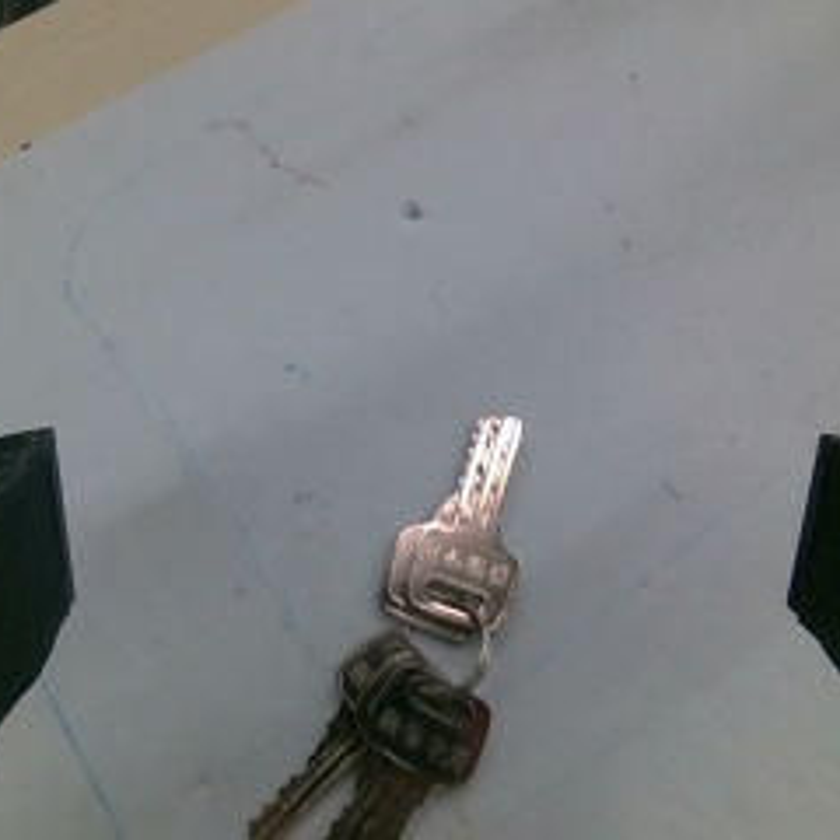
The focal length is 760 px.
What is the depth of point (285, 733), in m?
0.16
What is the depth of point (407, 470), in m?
0.18
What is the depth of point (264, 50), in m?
0.24
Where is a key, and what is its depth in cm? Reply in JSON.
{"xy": [453, 568], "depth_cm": 17.1}
